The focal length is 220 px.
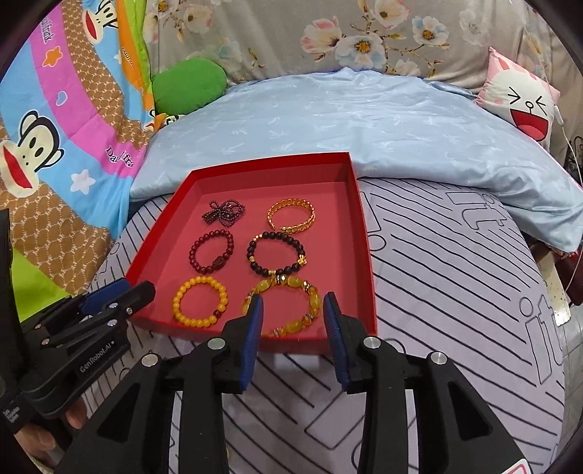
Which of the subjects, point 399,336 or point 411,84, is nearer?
point 399,336

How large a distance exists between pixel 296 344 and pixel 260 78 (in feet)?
3.512

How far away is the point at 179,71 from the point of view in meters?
0.647

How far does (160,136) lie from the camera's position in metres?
0.547

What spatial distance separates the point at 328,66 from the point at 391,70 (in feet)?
0.935

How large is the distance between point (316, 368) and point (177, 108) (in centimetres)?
94.7

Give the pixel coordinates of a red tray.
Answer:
[364, 255]

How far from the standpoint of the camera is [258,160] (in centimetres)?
29.6

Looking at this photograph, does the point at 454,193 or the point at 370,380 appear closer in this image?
the point at 370,380

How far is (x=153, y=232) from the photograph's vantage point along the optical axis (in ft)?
0.777

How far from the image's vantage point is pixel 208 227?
289 millimetres

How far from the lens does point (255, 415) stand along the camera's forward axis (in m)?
0.138

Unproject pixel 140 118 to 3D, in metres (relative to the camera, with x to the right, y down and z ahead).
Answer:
(-0.466, -0.388, 0.492)

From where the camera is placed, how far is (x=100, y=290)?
5.53 inches

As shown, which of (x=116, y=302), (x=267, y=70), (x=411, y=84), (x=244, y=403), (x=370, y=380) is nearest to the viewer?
(x=370, y=380)

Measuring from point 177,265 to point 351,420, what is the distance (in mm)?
247

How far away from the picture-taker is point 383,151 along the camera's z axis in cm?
29.1

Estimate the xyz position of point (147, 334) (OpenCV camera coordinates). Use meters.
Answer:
(-0.159, 0.097, 0.195)

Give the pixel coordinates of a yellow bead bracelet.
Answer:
(198, 300)
